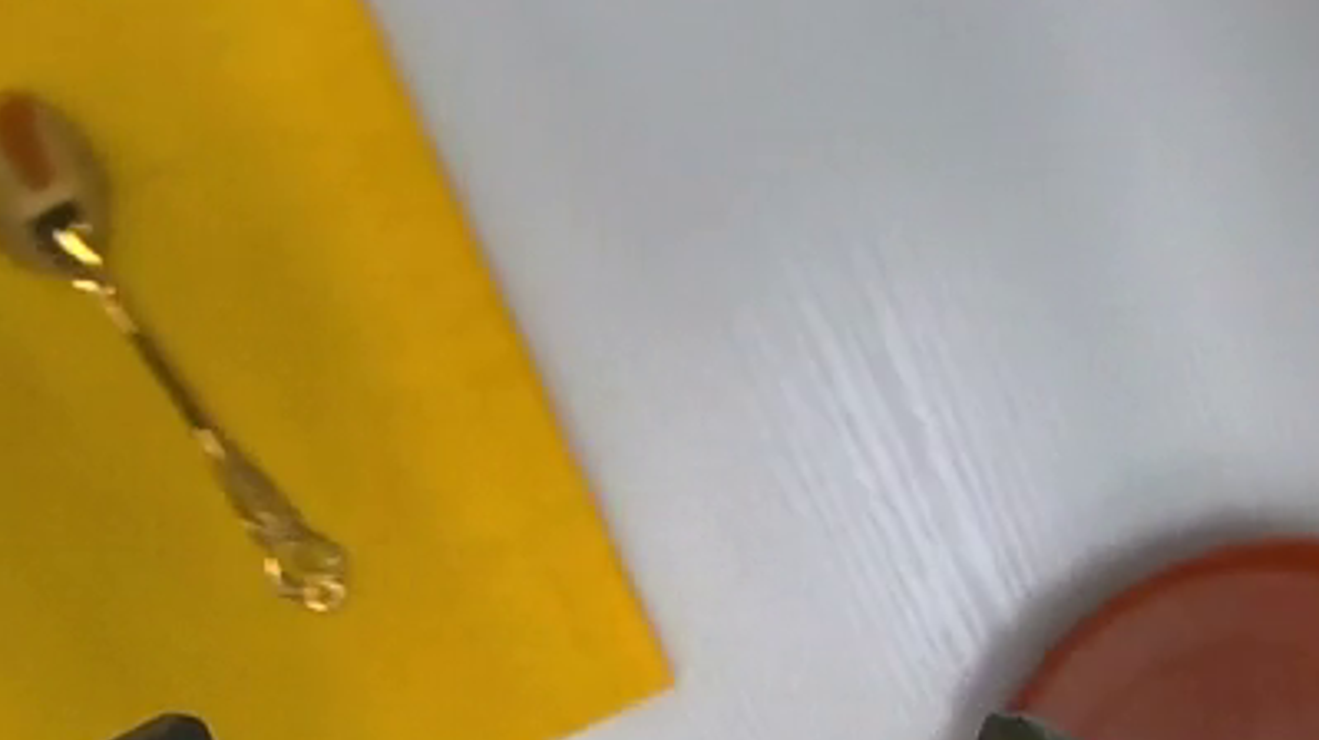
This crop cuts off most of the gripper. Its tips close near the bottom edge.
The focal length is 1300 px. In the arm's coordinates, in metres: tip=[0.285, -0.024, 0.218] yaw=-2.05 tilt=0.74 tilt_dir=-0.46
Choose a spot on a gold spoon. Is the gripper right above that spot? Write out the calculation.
Gold spoon: pixel (44, 199)
Spot straight below the gripper: (612, 531)
Gap right in the picture ≈ -0.152 m
Gap up in the picture ≈ 0.088 m
Picture right, in the arm's axes = (cos(yaw), sin(yaw)) = (cos(-2.05), sin(-2.05)) = (-0.461, -0.887)
Picture up, in the arm's axes = (-sin(yaw), cos(yaw)) = (0.887, -0.461)
Move = gap right * picture right + gap up * picture up = -0.152 * (-0.461, -0.887) + 0.088 * (0.887, -0.461) = (0.148, 0.094) m
Goal = tip + move = (0.285, -0.024) + (0.148, 0.094) = (0.433, 0.070) m
Length of the move = sqrt(0.148^2 + 0.094^2) = 0.175 m
Lined up (within 0.02 m)? 0.175 >= 0.02, so no
